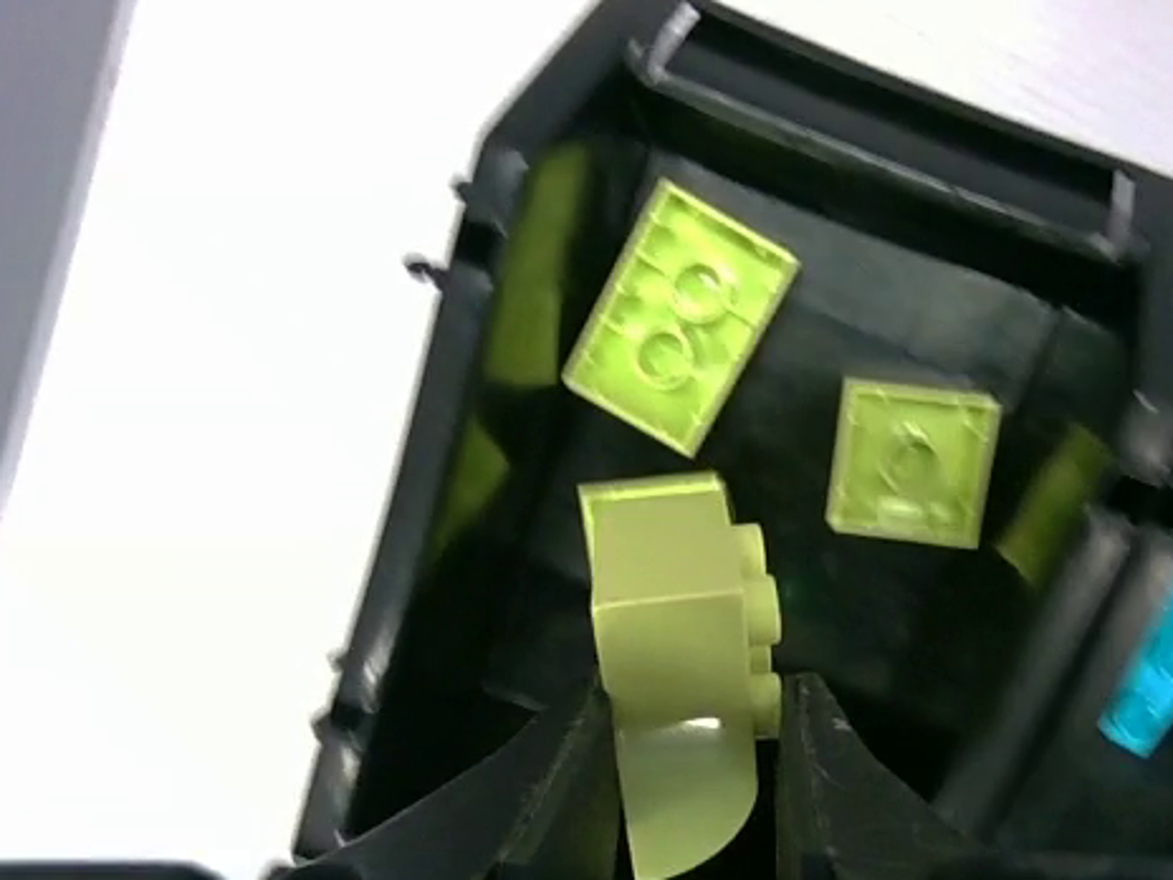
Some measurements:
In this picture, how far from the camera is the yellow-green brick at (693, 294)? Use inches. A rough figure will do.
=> It's about 8 in away.
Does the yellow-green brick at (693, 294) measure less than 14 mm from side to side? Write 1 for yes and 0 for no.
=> 0
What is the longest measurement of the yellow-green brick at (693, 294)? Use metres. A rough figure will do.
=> Roughly 0.05 m at its longest.
